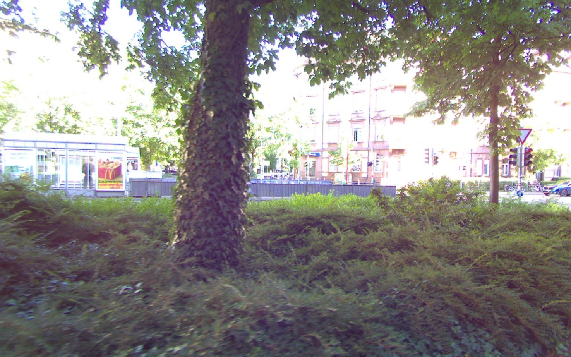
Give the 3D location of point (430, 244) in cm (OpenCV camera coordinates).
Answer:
(154, 68, 408)

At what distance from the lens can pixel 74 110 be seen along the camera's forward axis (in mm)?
34221

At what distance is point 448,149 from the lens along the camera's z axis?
158ft

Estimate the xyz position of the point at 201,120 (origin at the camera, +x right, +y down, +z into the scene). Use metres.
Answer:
(-0.86, -0.57, 3.87)

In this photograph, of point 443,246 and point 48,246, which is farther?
point 48,246

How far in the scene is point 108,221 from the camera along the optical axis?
4856 millimetres

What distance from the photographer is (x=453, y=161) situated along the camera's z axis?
48.7 m

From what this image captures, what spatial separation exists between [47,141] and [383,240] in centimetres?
1794

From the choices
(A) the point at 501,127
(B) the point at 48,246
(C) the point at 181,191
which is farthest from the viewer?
(A) the point at 501,127

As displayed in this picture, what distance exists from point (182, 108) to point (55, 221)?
119 inches

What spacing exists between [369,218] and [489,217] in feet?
8.96

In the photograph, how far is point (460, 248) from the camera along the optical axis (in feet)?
13.4

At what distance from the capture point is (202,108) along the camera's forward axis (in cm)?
384

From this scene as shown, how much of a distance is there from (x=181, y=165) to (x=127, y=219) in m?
2.42

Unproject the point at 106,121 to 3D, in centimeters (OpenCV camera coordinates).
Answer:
(-1719, -529, 3605)

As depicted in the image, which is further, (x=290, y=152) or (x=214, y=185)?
(x=290, y=152)

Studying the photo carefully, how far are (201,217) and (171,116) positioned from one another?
1.17m

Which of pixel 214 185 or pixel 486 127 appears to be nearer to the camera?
pixel 214 185

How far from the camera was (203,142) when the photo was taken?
385 cm

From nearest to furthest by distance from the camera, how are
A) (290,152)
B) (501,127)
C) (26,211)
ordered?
(26,211)
(501,127)
(290,152)

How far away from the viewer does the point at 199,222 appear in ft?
12.5

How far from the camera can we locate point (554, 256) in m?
4.37

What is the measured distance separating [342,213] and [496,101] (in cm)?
682
